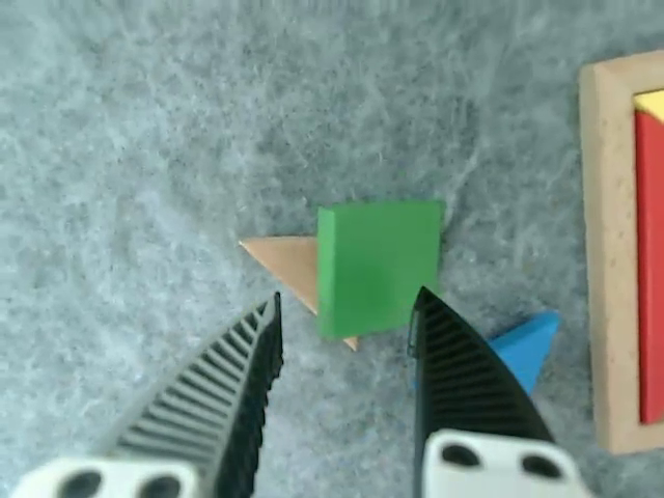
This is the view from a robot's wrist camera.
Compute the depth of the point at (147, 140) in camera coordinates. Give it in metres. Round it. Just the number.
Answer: 0.12
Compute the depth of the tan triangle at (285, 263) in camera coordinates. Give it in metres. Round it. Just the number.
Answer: 0.13
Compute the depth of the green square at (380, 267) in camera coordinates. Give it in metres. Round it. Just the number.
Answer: 0.12
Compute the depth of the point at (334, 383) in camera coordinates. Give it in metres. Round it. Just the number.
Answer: 0.15
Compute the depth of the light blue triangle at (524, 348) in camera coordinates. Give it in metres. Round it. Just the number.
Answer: 0.13
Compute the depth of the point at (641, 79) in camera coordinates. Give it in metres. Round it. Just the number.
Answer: 0.12
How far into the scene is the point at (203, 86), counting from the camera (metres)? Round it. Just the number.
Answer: 0.12
